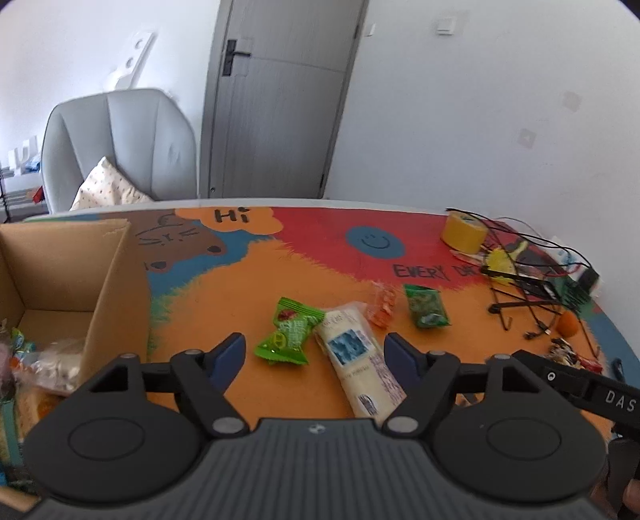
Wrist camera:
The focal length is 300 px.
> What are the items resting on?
They are on a table with a colorful, cartoon-like printed surface.
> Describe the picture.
A black gripper reaches over a colorful table holding small wrapped packets, an open cardboard box and a tangle of cables, with a grey chair and a door behind.
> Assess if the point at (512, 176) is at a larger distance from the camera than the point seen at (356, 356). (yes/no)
Yes
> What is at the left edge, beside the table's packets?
It is an open cardboard box with some packaged items in it.
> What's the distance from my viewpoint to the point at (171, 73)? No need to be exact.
About 1.3 m
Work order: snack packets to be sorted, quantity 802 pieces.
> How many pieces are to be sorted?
The work order lists 802 pieces.
